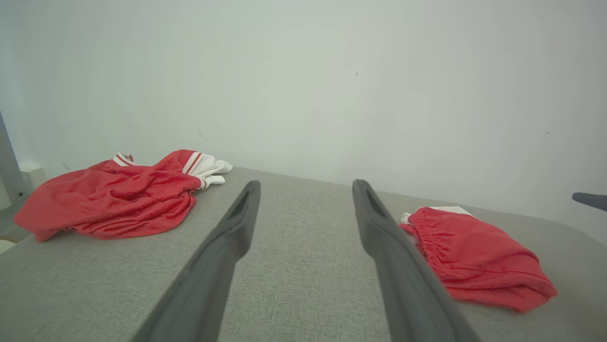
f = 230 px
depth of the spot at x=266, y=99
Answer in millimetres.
622 mm
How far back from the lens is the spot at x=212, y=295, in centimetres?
6 cm
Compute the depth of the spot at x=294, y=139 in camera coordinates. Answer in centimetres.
66 cm
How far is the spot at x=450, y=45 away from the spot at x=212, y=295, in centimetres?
73 cm
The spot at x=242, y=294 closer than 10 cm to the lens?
No
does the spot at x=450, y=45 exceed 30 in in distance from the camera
No
